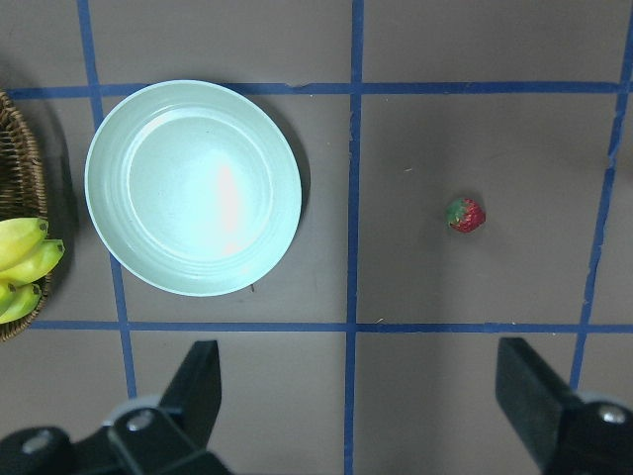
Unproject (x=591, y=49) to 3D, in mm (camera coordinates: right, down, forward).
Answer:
(234, -163, 403)

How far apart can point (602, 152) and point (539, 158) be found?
0.190 ft

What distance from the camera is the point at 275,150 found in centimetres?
41.9

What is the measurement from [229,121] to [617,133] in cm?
35.4

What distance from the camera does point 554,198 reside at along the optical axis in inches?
17.26

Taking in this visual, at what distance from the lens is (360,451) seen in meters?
0.523

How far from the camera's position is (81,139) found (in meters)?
0.435

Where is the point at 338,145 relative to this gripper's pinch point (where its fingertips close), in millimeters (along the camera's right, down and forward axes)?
(2, -122, 272)

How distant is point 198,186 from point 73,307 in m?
0.192

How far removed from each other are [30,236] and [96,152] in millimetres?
93

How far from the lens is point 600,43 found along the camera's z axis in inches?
15.82

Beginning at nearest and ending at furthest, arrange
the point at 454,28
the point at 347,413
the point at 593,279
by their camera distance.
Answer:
the point at 454,28 < the point at 593,279 < the point at 347,413

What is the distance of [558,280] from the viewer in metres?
0.461

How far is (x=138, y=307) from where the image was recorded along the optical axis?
0.480 m

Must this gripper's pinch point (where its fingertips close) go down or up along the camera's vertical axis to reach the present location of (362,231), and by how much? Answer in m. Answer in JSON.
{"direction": "up", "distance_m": 0.043}

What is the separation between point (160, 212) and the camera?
0.444m

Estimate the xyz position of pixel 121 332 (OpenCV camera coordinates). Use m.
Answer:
(-0.215, 0.103, 0.489)

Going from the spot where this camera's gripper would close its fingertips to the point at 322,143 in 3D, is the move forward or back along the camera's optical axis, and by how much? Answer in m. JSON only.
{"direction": "forward", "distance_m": 0.271}

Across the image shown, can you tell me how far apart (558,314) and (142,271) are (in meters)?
0.415

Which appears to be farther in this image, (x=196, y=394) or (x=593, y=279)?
(x=593, y=279)

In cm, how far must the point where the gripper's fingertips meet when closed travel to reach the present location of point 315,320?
32.4

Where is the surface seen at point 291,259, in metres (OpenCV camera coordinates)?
(-0.033, 0.024, 0.462)

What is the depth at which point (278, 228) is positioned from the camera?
17.22 inches

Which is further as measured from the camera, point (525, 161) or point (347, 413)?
point (347, 413)

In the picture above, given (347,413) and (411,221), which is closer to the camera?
(411,221)

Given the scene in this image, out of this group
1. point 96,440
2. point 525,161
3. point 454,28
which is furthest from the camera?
point 525,161

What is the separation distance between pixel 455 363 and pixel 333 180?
233 mm
